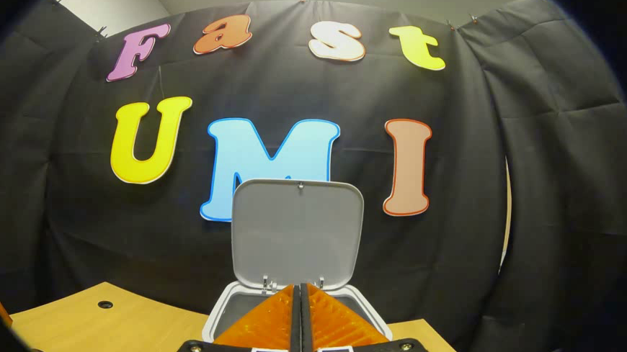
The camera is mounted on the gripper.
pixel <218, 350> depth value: 5.5 cm.
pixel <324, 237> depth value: 32.2 cm.
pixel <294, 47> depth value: 63.3 cm.
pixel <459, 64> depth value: 62.7 cm.
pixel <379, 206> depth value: 58.6 cm.
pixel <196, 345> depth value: 5.5 cm.
